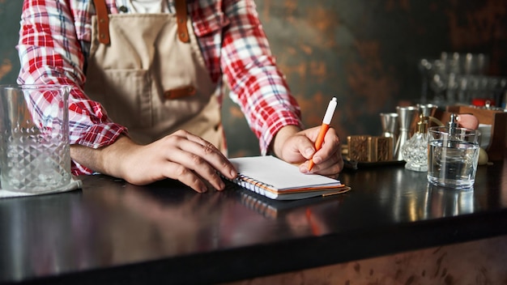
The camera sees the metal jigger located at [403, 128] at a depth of 5 feet.
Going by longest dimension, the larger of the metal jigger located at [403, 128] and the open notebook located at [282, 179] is the open notebook.
